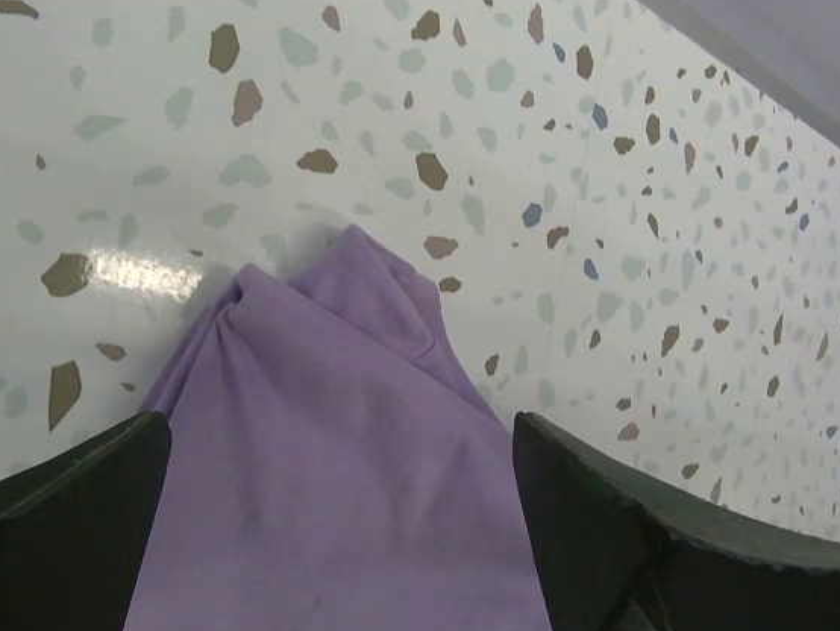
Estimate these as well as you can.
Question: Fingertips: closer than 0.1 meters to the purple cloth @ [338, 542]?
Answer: No.

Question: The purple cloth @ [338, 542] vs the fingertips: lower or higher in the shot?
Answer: Lower.

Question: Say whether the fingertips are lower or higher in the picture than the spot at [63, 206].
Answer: Lower.

